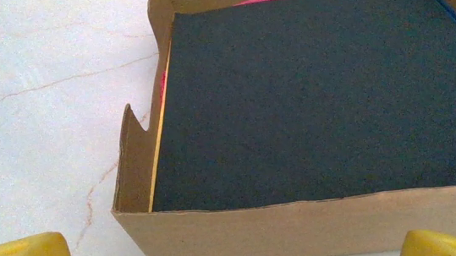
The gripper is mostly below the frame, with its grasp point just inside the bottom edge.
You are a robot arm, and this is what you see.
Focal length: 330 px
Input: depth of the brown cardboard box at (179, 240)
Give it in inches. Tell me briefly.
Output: About 5.0 inches.
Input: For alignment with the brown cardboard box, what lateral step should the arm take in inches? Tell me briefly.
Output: From here, 0.8 inches left.
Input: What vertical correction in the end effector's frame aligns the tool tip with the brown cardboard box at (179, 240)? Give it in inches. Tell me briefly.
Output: Move the gripper 0.9 inches down.
